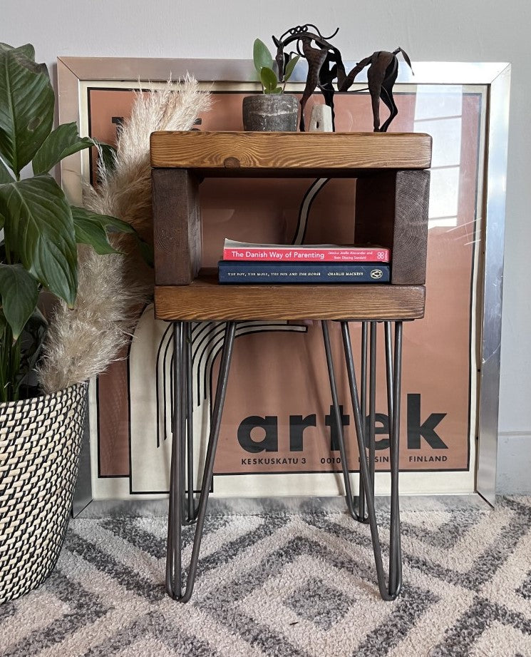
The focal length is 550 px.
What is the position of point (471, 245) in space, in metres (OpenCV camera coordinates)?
(0.47, -0.19, 1.27)

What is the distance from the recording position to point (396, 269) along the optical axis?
921 millimetres

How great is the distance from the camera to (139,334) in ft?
4.14

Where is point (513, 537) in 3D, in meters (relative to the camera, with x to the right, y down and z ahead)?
(0.53, 0.45, 1.18)

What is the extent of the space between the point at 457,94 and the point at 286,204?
45 centimetres

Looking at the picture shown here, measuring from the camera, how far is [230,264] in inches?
36.2

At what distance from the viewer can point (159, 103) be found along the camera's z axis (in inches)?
40.0

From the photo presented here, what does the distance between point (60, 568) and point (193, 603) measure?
11.5 inches

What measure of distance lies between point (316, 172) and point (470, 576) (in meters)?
0.82

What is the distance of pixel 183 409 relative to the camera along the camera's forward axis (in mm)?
970

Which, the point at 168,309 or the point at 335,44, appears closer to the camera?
the point at 168,309

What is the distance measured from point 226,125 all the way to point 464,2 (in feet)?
1.92

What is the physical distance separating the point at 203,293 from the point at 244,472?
568mm

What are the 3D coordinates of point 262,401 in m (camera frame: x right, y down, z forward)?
(-0.01, 0.17, 1.29)

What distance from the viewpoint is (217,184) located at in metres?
1.23

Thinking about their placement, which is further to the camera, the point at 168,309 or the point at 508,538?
the point at 508,538

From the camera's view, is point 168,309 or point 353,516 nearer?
point 168,309

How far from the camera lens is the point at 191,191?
978 mm

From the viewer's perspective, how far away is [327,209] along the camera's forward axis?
1.24 meters

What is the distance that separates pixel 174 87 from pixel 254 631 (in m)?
0.97

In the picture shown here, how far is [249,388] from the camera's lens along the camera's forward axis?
1.29 meters
